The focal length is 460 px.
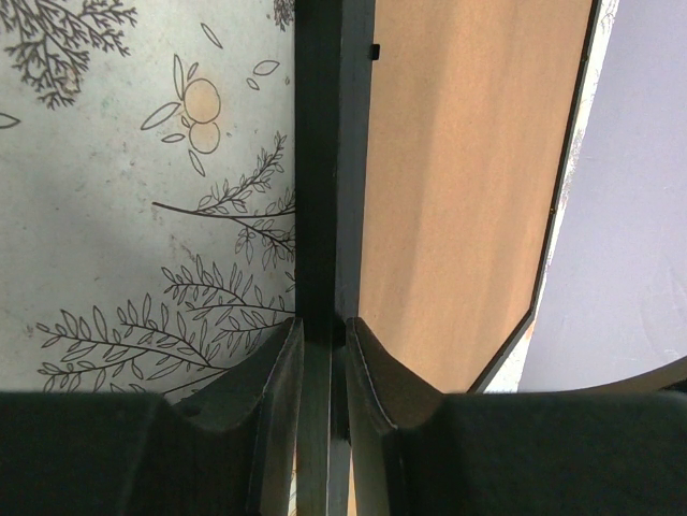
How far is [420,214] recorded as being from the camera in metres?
0.191

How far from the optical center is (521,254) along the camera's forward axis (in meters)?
0.366

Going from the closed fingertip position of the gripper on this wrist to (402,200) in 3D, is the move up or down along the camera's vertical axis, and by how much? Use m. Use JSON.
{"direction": "up", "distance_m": 0.042}

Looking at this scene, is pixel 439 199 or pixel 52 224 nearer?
pixel 52 224

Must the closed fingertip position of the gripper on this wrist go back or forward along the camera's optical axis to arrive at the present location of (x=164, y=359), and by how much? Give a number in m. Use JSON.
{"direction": "back", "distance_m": 0.038}

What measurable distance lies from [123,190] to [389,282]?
0.363 feet

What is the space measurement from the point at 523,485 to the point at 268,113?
0.353 ft

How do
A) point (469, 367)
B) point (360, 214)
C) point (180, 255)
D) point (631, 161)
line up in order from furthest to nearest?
point (631, 161)
point (469, 367)
point (360, 214)
point (180, 255)

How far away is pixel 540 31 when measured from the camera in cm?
27.0

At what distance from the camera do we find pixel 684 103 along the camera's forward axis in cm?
51.7

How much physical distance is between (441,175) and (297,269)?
89mm

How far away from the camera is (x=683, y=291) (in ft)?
1.761

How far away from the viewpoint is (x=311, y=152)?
0.130 m

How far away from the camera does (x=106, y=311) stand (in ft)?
0.310

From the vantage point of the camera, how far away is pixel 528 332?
0.523 meters

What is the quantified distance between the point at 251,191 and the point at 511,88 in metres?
0.188

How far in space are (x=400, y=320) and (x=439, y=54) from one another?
0.349 ft

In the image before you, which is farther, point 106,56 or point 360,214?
point 360,214

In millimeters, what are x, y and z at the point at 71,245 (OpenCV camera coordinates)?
(-52, -2, 85)

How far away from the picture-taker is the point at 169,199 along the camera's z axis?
0.330 feet

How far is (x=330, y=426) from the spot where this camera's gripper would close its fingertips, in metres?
0.038

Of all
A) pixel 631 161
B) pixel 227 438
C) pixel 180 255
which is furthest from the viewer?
pixel 631 161

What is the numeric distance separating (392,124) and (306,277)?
5.9cm

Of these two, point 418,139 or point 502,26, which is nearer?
point 418,139

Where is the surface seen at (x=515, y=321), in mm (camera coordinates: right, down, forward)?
(151, 56, 408)

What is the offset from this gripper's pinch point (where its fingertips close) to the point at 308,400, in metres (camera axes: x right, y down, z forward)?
(-0.005, 0.028, 0.007)

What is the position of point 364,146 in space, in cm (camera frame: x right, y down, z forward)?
(0.6, -3.3, 13.8)
